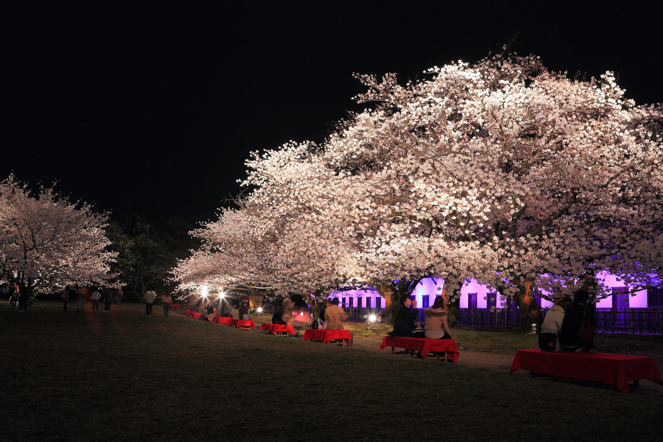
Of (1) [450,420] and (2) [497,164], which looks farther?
(2) [497,164]

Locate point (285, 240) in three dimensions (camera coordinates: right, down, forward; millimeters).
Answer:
(-2496, 1075, 29603)

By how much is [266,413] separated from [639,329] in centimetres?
2303

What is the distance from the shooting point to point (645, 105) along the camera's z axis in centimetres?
2473

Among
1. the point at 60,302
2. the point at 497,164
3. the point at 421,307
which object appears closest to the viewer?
the point at 497,164

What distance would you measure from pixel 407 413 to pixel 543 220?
1785cm

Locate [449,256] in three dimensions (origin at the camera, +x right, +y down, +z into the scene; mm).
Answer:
(4232, 1260, 19818)

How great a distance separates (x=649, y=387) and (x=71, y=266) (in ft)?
142

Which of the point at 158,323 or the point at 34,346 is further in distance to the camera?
the point at 158,323

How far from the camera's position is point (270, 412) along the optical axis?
6790 millimetres

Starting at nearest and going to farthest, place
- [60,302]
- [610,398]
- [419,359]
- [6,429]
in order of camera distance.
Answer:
[6,429]
[610,398]
[419,359]
[60,302]

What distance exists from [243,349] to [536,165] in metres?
13.4

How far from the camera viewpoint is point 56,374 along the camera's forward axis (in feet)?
30.9

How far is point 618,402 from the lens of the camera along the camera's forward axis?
7.95 meters

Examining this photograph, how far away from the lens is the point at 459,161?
20.7 meters

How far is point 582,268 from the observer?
19.9 m

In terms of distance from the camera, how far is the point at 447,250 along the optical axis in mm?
19944

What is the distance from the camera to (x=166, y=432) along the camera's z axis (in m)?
5.75

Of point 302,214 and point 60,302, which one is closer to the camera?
point 302,214

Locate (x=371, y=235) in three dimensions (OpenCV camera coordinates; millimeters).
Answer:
(1991, 736, 27666)

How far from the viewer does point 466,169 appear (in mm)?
20060

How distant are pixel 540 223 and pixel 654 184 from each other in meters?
4.31

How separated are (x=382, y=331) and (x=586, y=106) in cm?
1307
